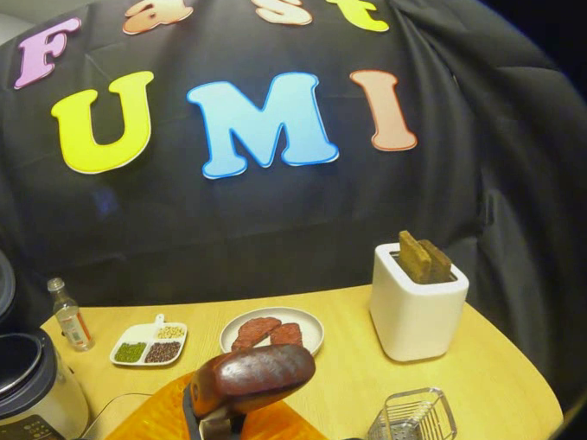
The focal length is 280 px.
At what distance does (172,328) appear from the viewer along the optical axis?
0.545 meters

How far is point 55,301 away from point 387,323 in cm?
67.0

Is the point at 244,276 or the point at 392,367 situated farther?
the point at 244,276

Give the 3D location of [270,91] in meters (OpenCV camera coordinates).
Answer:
(-0.039, -0.416, 0.714)

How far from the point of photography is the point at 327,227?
0.793 meters

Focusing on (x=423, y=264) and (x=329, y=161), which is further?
(x=329, y=161)

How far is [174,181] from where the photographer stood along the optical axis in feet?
2.255

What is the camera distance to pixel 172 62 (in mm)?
645

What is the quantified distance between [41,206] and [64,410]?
2.379ft

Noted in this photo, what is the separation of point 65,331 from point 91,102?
72.7 cm

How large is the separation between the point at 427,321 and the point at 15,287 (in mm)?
654

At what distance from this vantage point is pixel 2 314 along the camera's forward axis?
0.221m

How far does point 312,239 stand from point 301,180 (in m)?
0.187

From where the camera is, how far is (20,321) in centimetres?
25.2

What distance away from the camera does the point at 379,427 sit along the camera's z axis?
0.231 meters

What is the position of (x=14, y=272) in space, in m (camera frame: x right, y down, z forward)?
(-0.404, 0.074, 0.245)

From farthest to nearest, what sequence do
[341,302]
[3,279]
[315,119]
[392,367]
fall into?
[315,119], [341,302], [392,367], [3,279]

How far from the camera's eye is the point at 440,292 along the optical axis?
0.370 meters

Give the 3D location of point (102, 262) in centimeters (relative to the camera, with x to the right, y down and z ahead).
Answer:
(-55.0, 12.9, 66.0)

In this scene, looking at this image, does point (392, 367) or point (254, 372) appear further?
point (392, 367)

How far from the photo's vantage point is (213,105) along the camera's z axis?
687 mm

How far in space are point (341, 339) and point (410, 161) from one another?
0.644 metres

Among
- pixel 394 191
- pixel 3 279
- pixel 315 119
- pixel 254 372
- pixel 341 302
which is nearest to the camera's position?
pixel 254 372
